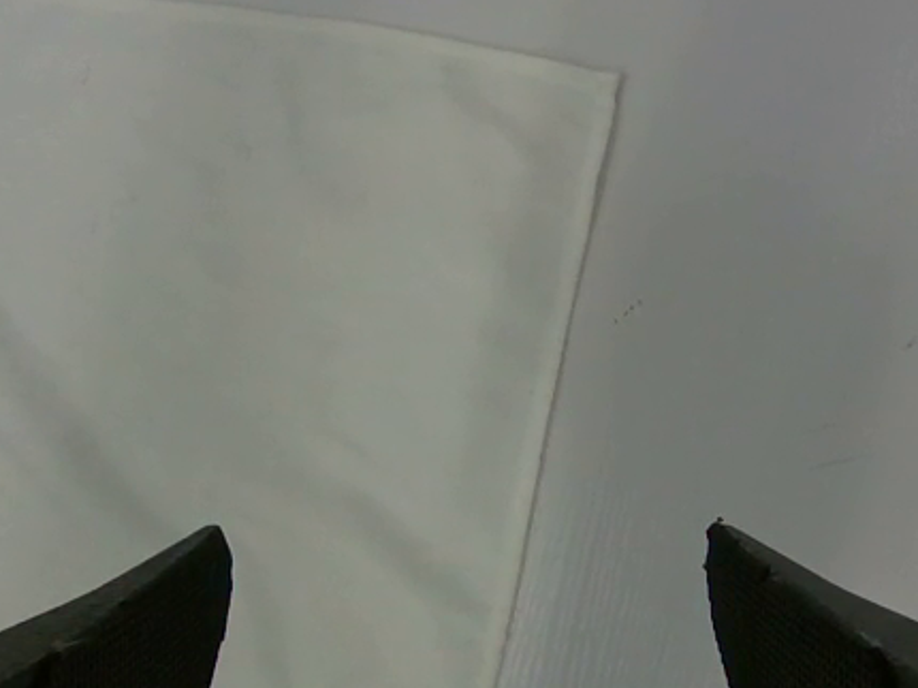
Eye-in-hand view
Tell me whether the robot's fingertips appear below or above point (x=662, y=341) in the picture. Below.
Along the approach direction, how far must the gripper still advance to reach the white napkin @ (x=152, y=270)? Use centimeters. 23.7 centimeters.
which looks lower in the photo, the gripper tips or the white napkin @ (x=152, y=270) The gripper tips.
